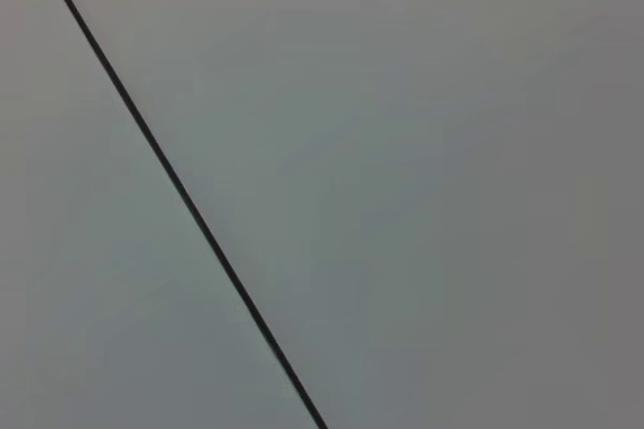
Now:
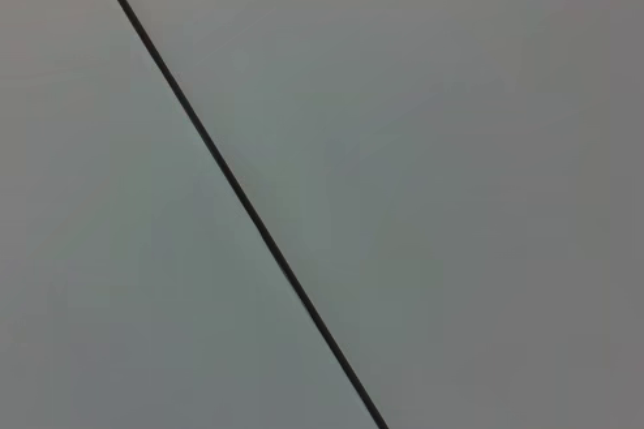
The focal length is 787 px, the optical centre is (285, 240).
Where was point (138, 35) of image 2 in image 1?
[131, 113]
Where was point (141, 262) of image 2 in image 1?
[129, 338]
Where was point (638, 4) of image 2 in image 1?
[618, 89]
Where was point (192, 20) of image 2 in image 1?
[183, 99]
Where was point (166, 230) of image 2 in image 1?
[154, 305]
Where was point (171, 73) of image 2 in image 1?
[162, 151]
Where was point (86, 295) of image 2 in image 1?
[74, 371]
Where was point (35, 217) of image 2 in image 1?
[25, 292]
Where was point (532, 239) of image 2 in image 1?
[517, 318]
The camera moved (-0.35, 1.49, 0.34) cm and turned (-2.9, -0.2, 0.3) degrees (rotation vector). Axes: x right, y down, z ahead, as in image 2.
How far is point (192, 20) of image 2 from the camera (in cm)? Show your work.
Match in image 1: (183, 99)
Lens distortion: small
With the camera's turn undone = (183, 99) rotated by (2.9, 0.2, -0.3) degrees = (184, 58)
Shift in y = 58 - 20 = 38 px
Pixels from centre = 58 - 240 = -182 px
Depth = (focal length * move down - pixels from centre * move ahead) / shift = (787 * 1.49 - (-182) * 0.34) / 38 = (1172.63 - (-61.88)) / 38 = 1234.51 / 38 = 32.5 cm
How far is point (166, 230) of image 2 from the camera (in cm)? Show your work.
Match in image 1: (154, 305)
Lens distortion: small
With the camera's turn undone = (154, 305) rotated by (2.9, 0.2, -0.3) degrees = (157, 266)
Shift in y = 266 - 230 = 36 px
Pixels from centre = 266 - 240 = 26 px
Depth = (focal length * move down - pixels from centre * move ahead) / shift = (787 * 1.49 - 26 * 0.34) / 36 = (1172.63 - 8.84) / 36 = 1163.79 / 36 = 32.3 cm
